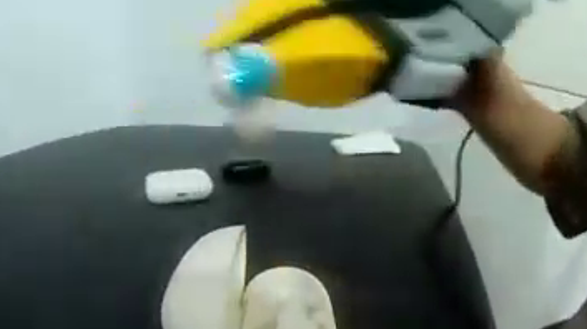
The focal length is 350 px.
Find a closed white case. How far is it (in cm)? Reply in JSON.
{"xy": [178, 185], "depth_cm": 29.1}
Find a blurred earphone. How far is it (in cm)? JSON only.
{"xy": [241, 80], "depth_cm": 9.0}
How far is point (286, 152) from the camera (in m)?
0.497
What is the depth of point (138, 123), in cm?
82.9
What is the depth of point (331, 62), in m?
0.098
